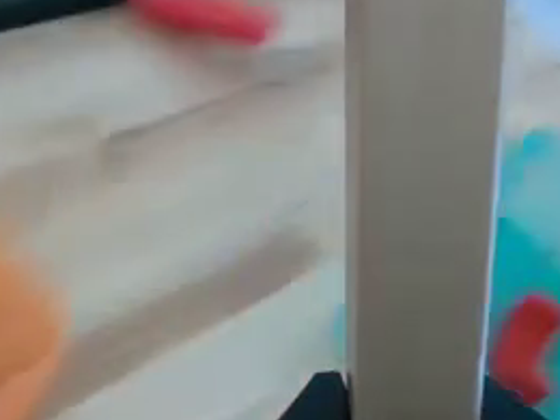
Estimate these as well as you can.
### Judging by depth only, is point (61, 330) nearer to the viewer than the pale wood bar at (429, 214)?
nope

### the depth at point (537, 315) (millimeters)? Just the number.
383

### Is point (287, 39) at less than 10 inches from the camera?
nope

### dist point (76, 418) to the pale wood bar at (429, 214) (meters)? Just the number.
0.275

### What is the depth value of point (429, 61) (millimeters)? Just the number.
69

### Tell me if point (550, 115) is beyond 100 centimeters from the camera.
nope

